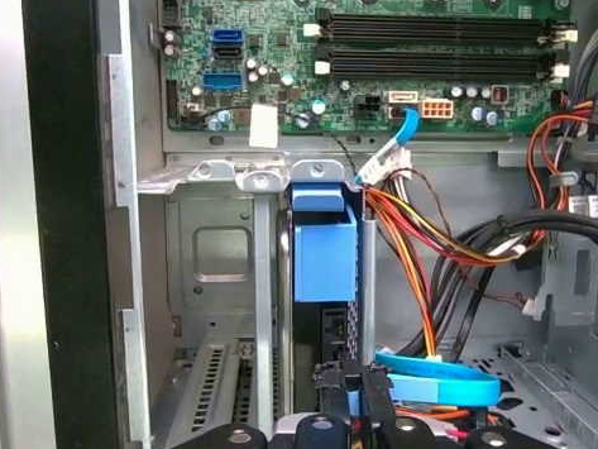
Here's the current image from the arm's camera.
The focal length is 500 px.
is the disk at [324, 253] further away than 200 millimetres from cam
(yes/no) no
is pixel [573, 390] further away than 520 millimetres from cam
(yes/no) no
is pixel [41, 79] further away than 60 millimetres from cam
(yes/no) yes
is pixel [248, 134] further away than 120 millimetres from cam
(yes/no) yes
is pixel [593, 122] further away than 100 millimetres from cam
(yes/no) yes
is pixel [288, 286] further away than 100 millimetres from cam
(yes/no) yes
